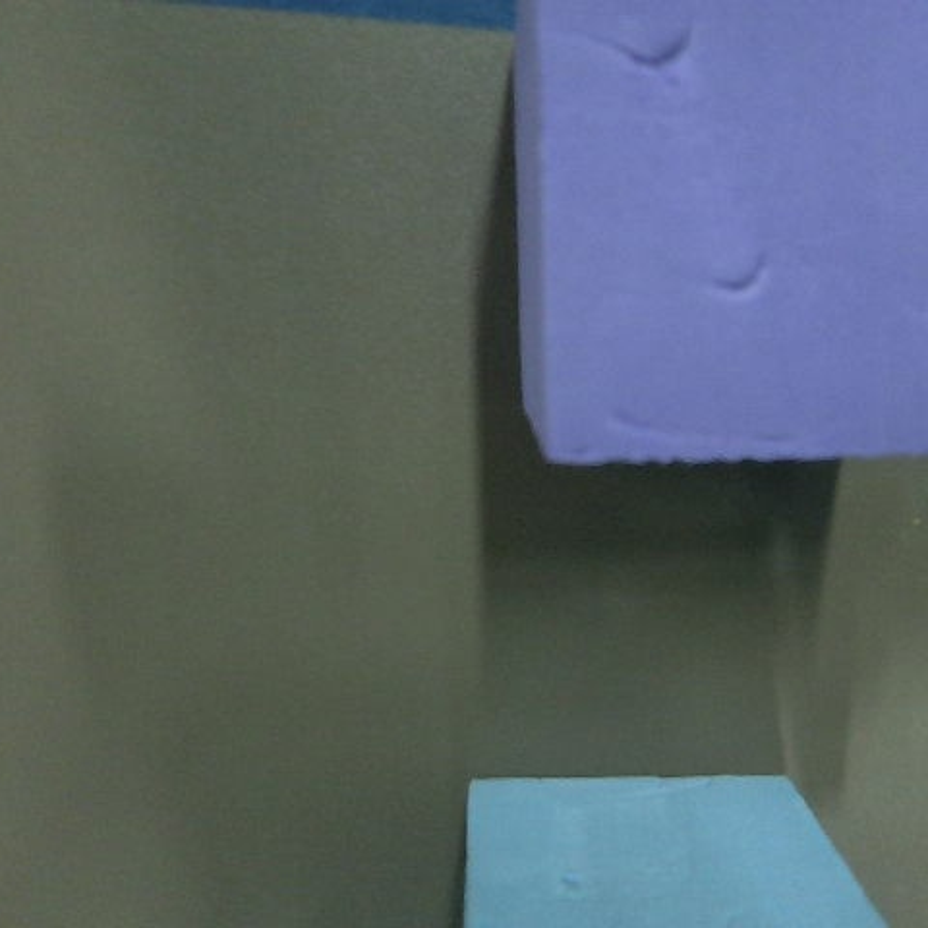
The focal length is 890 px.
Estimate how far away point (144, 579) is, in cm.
15.6
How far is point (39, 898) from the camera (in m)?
0.163
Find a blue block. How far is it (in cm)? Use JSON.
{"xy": [654, 851], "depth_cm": 14.4}
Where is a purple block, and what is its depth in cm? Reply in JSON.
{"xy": [799, 223], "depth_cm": 9.7}
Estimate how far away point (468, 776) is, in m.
0.167
